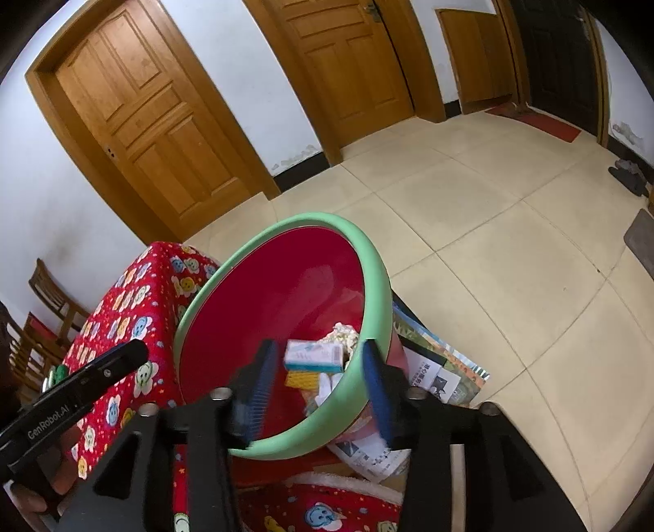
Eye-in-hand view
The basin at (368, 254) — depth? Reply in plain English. The depth of the basin at (368, 254) is 184 mm.
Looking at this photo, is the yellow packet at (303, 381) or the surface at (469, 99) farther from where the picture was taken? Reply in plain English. Out of the yellow packet at (303, 381) and the surface at (469, 99), the one further from the camera is the surface at (469, 99).
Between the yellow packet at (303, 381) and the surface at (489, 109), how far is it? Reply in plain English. The real-world distance between the surface at (489, 109) and the yellow packet at (303, 381) is approximately 2289 mm.
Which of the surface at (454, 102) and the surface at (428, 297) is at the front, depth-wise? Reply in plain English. Weighing the surface at (454, 102) against the surface at (428, 297) for camera distance, the nearer is the surface at (428, 297).
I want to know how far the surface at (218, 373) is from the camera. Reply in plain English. Relative to the camera, the surface at (218, 373) sits at a depth of 282 mm.
